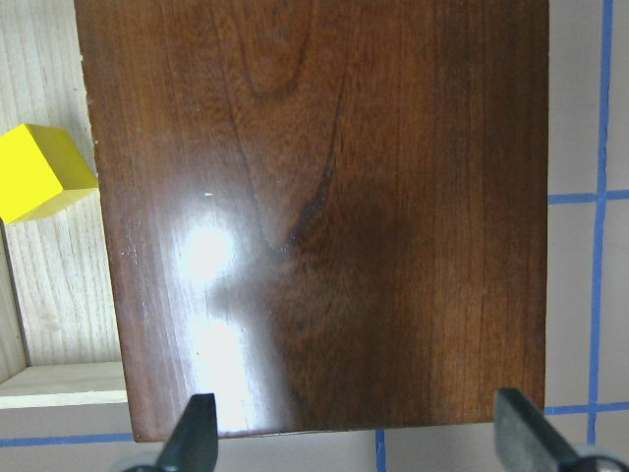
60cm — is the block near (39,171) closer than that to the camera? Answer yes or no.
yes

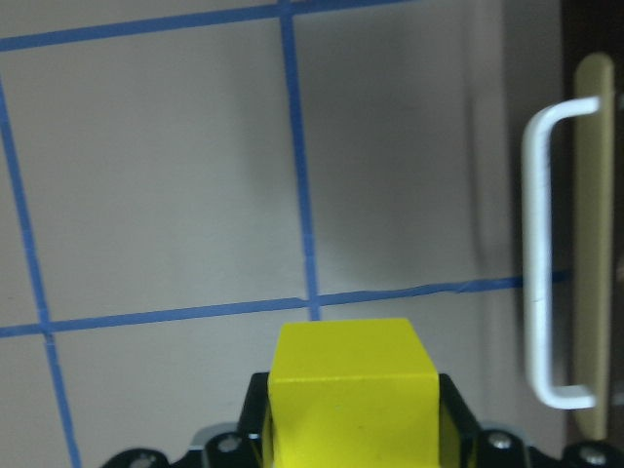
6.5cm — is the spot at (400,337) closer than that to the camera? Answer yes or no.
no

